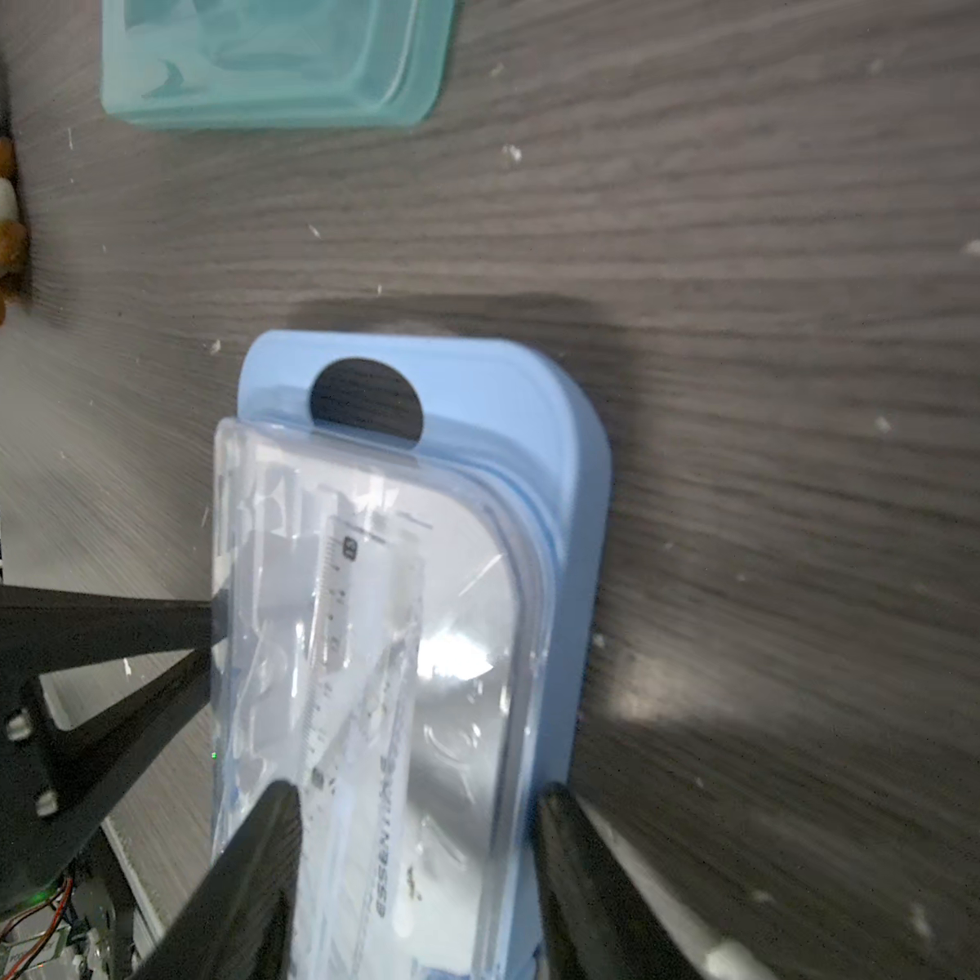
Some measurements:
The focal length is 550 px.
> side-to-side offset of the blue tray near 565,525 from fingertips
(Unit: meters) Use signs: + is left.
-0.020
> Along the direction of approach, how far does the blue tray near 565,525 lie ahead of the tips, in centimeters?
1.2
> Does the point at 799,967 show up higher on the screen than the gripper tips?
no
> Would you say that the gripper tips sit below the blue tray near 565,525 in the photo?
yes
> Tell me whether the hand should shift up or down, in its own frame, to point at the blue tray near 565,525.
up
